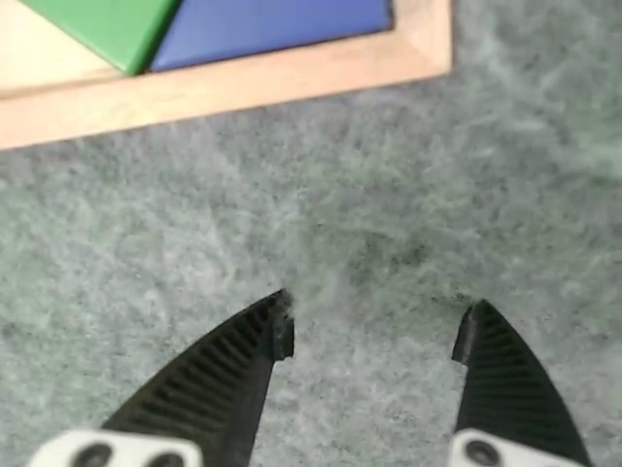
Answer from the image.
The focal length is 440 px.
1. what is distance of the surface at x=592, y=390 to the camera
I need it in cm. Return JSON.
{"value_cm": 13.5}
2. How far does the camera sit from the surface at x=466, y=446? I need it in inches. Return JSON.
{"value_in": 2.9}
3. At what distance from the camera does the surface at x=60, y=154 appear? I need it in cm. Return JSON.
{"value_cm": 10.8}
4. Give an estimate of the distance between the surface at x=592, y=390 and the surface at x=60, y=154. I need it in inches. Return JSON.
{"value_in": 6.5}
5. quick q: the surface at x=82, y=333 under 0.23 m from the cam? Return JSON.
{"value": true}
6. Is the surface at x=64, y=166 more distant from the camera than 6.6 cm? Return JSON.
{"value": true}
